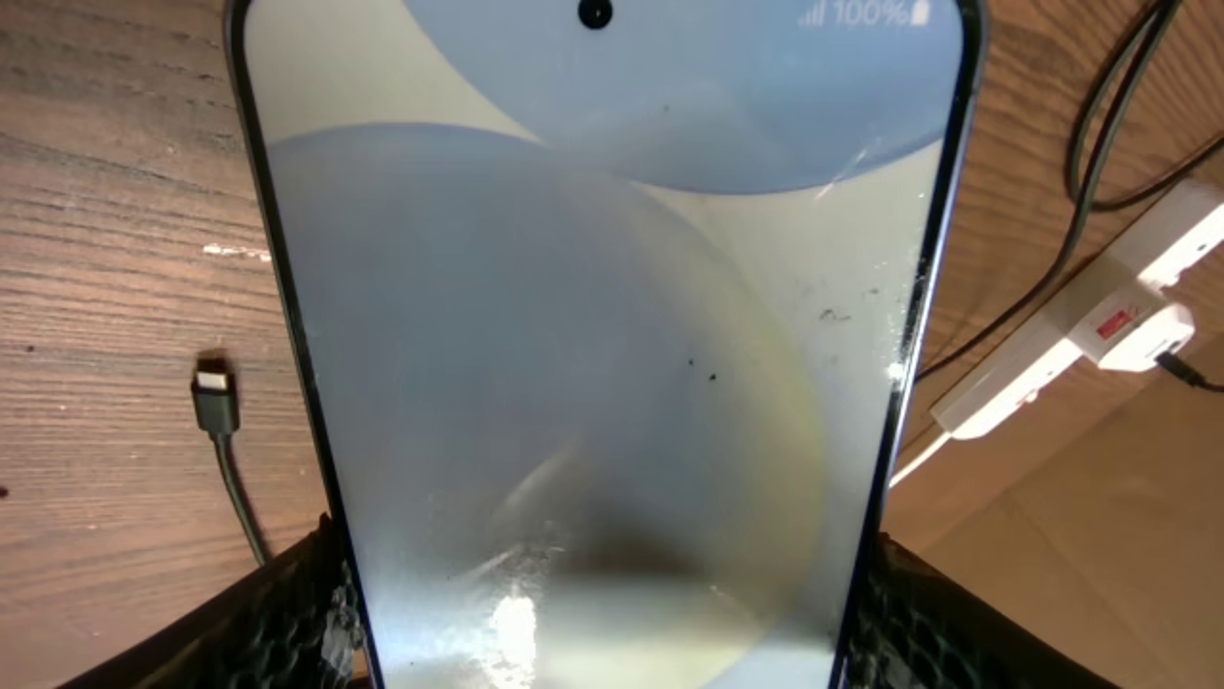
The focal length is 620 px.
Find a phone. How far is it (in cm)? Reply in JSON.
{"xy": [605, 194], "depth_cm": 6.4}
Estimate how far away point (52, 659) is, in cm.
27.1
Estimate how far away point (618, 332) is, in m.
0.070
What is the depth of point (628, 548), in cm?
8.2
